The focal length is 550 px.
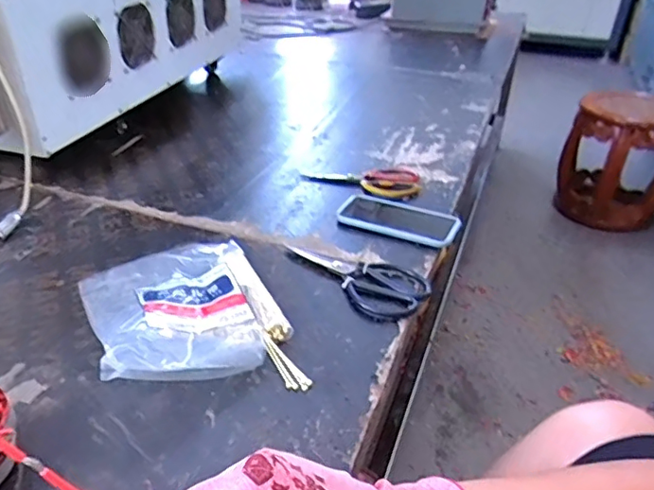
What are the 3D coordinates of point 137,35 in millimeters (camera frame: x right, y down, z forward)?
(-363, -402, 1029)

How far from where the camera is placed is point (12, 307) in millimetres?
633

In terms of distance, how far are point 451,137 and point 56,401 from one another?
823mm

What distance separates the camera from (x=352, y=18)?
1953mm

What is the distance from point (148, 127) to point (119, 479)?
0.791m

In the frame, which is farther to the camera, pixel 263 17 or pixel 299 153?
pixel 263 17

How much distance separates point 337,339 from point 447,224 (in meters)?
0.280

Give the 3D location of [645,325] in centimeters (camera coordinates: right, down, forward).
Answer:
(81.0, 20.6, 143.7)

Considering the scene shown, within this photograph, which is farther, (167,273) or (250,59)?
(250,59)

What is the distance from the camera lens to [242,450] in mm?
481

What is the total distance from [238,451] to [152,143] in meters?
0.724

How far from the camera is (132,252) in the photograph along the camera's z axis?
28.55 inches

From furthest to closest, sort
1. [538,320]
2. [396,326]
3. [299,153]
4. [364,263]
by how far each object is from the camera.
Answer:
[538,320] → [299,153] → [364,263] → [396,326]

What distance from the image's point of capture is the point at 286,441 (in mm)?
489

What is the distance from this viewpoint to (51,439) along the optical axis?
0.483 meters

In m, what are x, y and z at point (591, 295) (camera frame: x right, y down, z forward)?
(0.720, 0.138, 1.536)

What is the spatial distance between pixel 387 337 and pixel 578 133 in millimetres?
1325

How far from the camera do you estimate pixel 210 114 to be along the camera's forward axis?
3.890 ft

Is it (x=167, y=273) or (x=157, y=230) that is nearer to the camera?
(x=167, y=273)

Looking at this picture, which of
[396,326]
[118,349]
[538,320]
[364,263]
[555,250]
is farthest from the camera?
[555,250]

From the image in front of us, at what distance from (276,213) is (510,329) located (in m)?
0.835

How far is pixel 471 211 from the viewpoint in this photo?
1.668 meters

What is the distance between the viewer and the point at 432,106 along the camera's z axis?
1217mm
